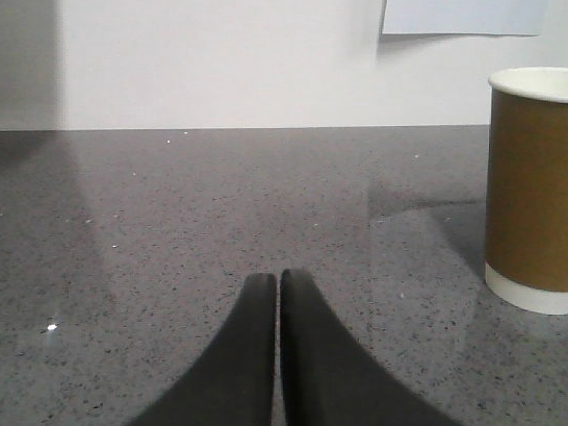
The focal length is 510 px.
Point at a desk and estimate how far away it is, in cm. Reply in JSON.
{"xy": [162, 261], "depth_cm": 33.8}
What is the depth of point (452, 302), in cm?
30.0
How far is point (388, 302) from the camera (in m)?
0.300
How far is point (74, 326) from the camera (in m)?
0.276
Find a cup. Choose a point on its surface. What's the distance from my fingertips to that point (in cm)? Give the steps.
Where the fingertips would meet: at (277, 301), depth ≈ 12.0 cm
Cup: at (551, 188), depth ≈ 26.8 cm
Forward = object depth - fingertip depth = 26.8 - 12.0 = 14.8 cm
Right of the fingertips ≈ 14.2 cm
Down from the fingertips ≈ -2.3 cm
Straight-line distance = √(forward² + right² + down²) = √(14.8² + 14.2² + (-2.3)²) = 20.6 cm
